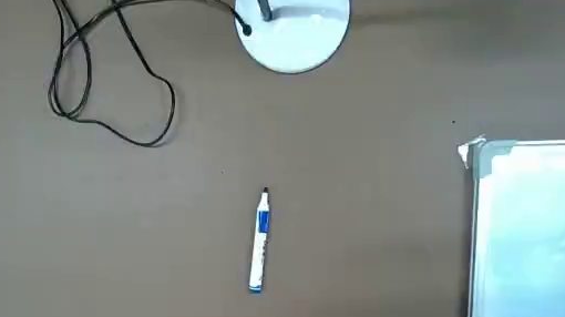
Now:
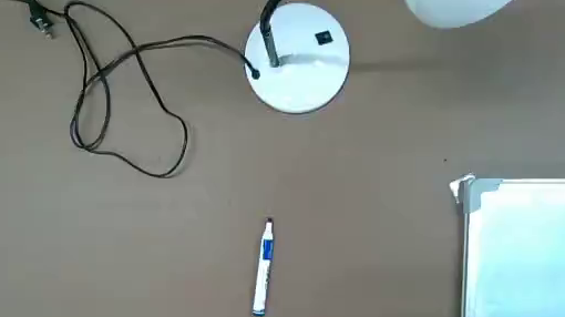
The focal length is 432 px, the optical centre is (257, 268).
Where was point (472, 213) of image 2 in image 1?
[482, 178]
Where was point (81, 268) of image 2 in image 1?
[67, 245]
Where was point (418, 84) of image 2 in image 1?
[424, 38]
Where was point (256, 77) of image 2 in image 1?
[247, 32]
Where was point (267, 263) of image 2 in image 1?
[263, 236]
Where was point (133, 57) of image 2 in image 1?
[114, 14]
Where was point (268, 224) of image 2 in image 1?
[264, 194]
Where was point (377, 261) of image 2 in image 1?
[380, 232]
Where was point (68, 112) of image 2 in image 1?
[45, 77]
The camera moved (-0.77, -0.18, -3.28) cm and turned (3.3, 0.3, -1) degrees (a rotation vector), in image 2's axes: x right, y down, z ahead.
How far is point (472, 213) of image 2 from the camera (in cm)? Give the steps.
In image 1: (482, 178)
Lens distortion: small
With the camera's turn undone = (482, 178) rotated by (-3.3, -0.3, 1) degrees = (478, 208)
Shift in x = 478 - 472 = 6 px, too small to triangulate
Depth ≈ 57.3 cm
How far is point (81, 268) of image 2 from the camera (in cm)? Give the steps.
In image 1: (67, 245)
Lens distortion: small
With the camera's turn undone = (67, 245) rotated by (-3.3, -0.3, 1) degrees = (65, 267)
Shift in x = 65 - 81 = -16 px
Pixels from centre = 65 - 257 = -192 px
Depth = (focal length * move right - pixels from centre * move ahead) / shift = (432 * (-0.77) - (-192) * (-3.28)) / (-16) = (-332.64 - 629.76) / (-16) = -962.4 / (-16) = 60.1 cm
